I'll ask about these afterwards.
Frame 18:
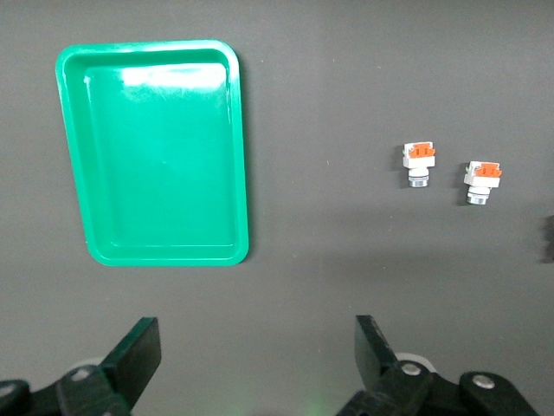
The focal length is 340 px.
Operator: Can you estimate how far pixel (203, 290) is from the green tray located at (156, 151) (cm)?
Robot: 24.3
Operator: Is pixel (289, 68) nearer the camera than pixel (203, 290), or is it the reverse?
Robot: pixel (289, 68)
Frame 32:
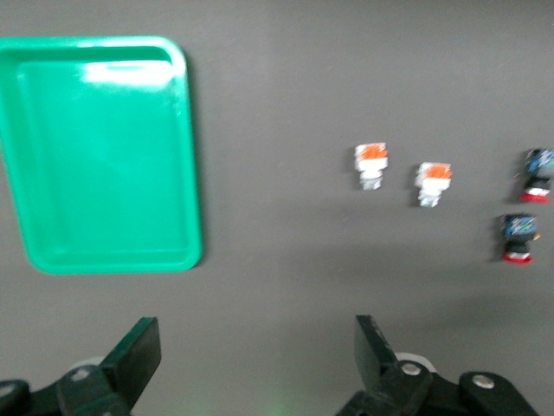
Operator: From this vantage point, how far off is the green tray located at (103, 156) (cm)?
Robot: 49.6
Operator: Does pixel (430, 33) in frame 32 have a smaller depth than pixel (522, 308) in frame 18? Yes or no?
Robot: Yes.
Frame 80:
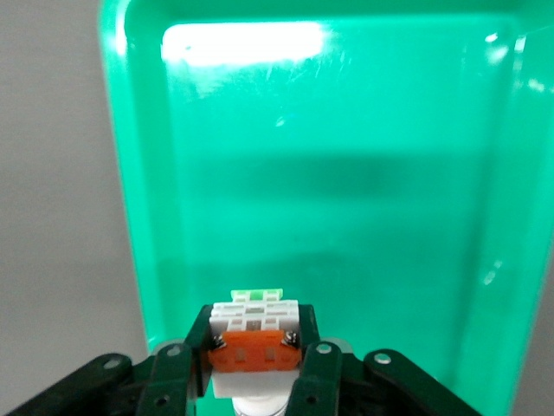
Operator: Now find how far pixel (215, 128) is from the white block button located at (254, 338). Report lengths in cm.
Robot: 14.8
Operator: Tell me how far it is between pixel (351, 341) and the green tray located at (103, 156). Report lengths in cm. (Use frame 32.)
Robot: 50.5
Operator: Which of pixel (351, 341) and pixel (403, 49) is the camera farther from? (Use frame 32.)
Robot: pixel (351, 341)
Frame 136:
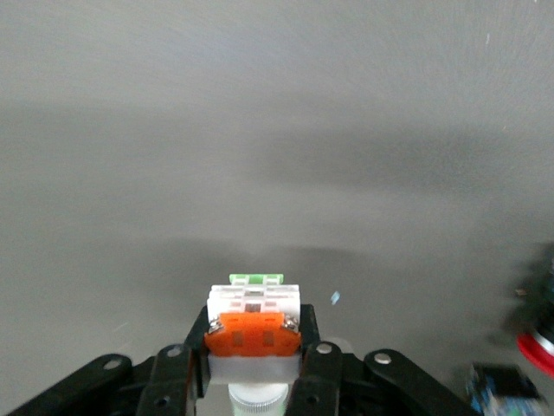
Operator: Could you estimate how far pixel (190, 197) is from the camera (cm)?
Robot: 19.5
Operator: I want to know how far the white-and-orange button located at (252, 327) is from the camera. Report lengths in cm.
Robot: 12.3
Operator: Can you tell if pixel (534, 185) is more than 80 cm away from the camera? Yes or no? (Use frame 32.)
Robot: No.
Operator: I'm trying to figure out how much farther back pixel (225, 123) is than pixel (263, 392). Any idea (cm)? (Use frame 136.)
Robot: 4.2
